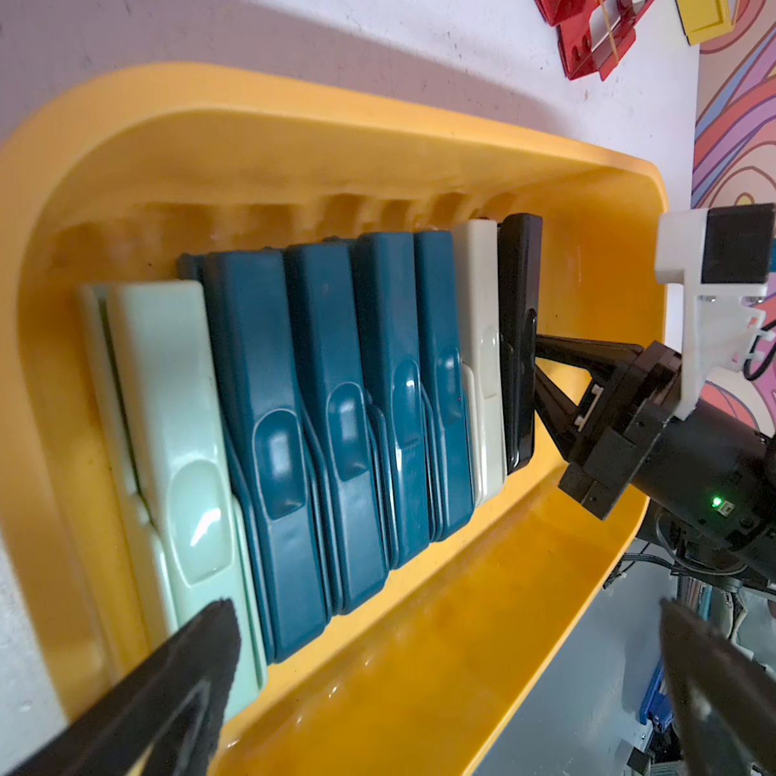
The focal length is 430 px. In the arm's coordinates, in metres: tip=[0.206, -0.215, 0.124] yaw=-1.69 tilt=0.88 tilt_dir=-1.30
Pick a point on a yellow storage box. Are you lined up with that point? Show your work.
Yellow storage box: at (174, 192)
Going straight down, the gripper lands at: (271, 515)
Offset right in the image: about -0.015 m
Offset up in the image: about 0.096 m
Image right, in the arm's axes = (cos(yaw), sin(yaw)) = (cos(-1.69), sin(-1.69)) = (-0.119, -0.993)
Image up, in the arm's axes = (-sin(yaw), cos(yaw)) = (0.993, -0.119)
Move = offset right * image right + offset up * image up = -0.015 * (-0.119, -0.993) + 0.096 * (0.993, -0.119) = (0.097, 0.003) m
Goal = tip + move = (0.206, -0.215) + (0.097, 0.003) = (0.303, -0.212) m
Length of the move = sqrt(0.097^2 + 0.003^2) = 0.097 m
Lined up (within 0.02 m)? 0.097 >= 0.02, so no
